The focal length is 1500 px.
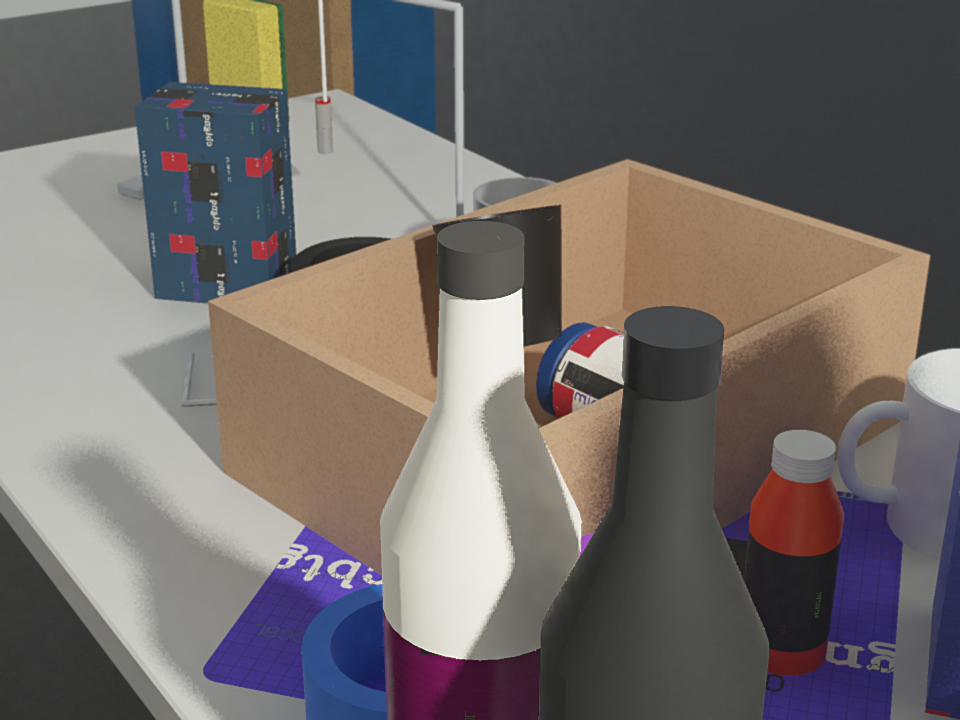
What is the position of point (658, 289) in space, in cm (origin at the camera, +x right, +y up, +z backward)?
(13.6, 5.4, -114.2)

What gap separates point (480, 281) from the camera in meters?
0.507

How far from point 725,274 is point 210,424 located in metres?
0.382

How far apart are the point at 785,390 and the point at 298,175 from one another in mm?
698

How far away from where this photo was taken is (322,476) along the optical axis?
0.872 m

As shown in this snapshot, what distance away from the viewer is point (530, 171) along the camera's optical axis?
12.019 feet

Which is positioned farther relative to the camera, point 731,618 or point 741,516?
point 741,516

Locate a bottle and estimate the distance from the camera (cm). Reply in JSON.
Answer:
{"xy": [795, 551], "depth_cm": 74.4}

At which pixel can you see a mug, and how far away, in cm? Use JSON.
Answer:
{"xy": [915, 452], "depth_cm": 86.2}

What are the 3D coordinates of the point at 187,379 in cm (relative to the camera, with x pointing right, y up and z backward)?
(-20.8, -1.4, -106.9)

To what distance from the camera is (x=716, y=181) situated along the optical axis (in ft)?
11.808

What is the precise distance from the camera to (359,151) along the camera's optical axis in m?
1.529

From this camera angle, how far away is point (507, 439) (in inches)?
21.00

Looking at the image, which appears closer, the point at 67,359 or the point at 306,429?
the point at 306,429

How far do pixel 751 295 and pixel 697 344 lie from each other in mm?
650

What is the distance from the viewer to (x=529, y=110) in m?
4.108

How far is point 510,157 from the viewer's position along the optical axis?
3.757m

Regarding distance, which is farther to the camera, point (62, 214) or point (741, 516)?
point (62, 214)

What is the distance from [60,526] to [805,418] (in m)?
0.458
